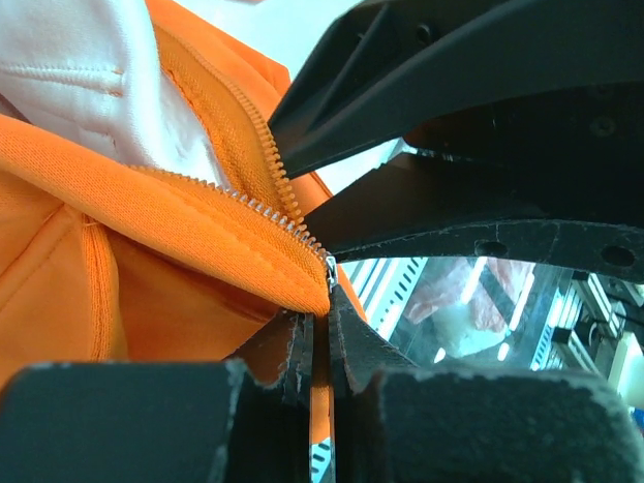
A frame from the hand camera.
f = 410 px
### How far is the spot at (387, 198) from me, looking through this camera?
approx. 14.5 cm

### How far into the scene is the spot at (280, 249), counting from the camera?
approx. 11.0 cm

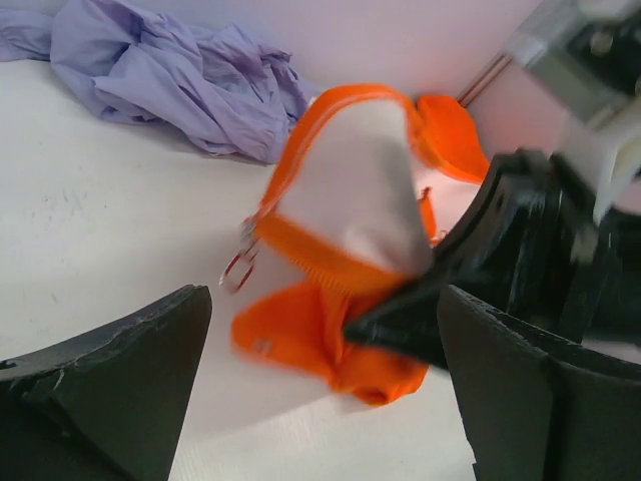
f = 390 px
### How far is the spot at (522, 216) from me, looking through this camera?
approx. 14.3 cm

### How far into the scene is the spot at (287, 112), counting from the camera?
approx. 68.4 cm

